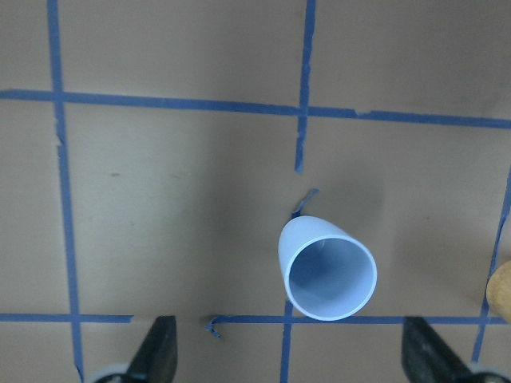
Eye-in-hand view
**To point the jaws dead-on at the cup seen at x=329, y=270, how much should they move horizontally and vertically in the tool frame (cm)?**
Right 6.0 cm, down 4.8 cm

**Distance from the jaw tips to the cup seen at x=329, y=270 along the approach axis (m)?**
Approx. 0.218 m

